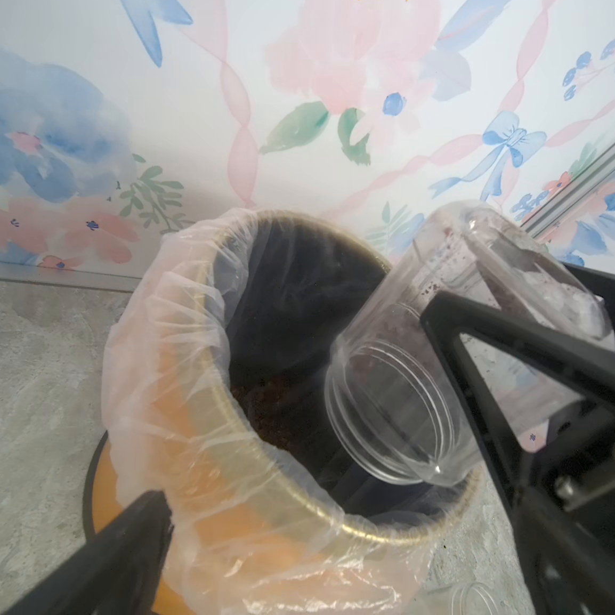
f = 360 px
The fingertips would draw level with the orange bin at 169,373 after a forward move of 5.9 centimetres.
Measured against the claw, the orange bin at 169,373 lies left.
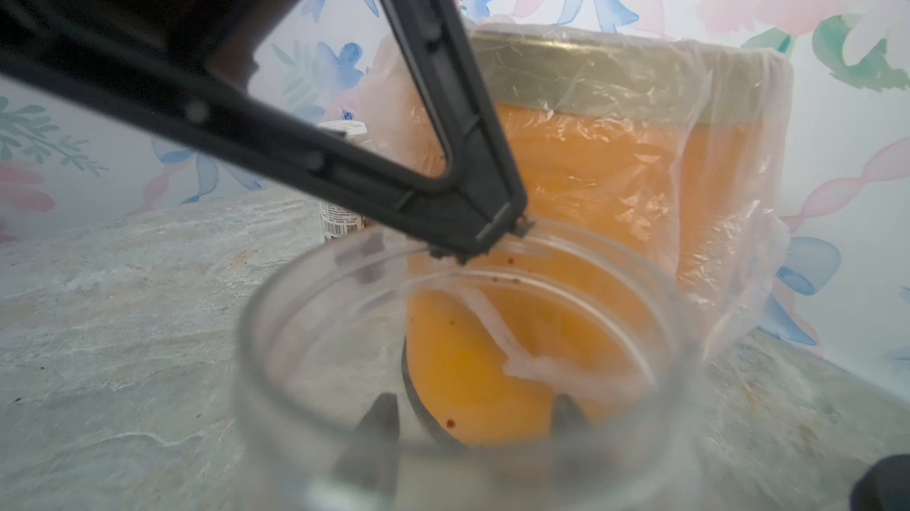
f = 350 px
The fingertips would draw level with the orange bin at 623,144 after a forward move of 8.5 centimetres.
Measured against the claw, the orange bin at 623,144 lies right.
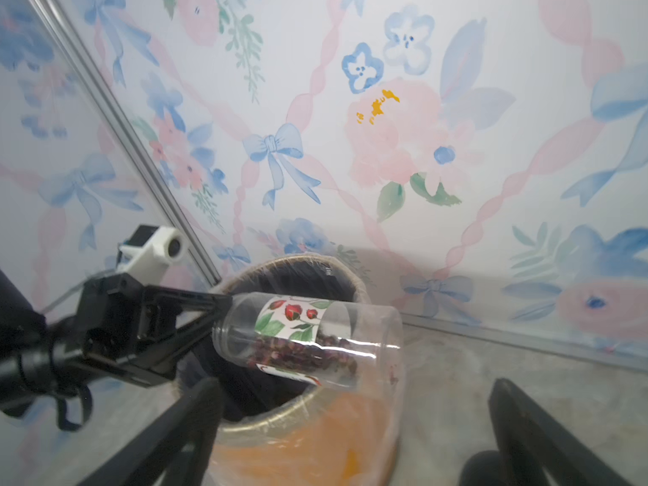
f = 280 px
The fingertips would draw level with the tall jar at 317,329 after a forward move of 11.4 centimetres.
Measured against the claw, the tall jar at 317,329 lies left.
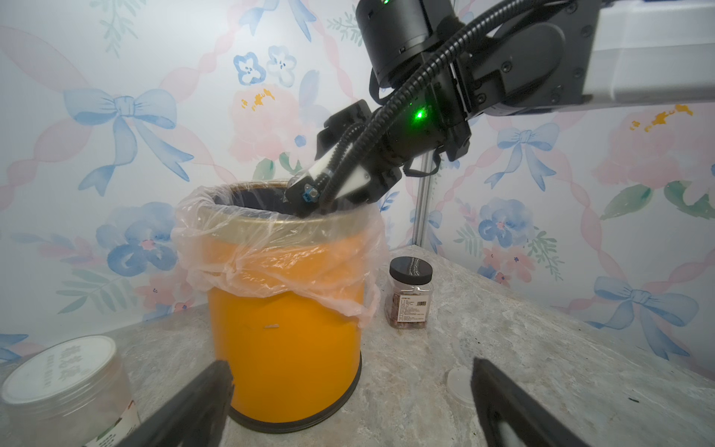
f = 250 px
The fingertips would draw level with the black lid at 411,270 after a forward move of 34.1 centimetres.
Measured against the claw, the black lid at 411,270 lies right.
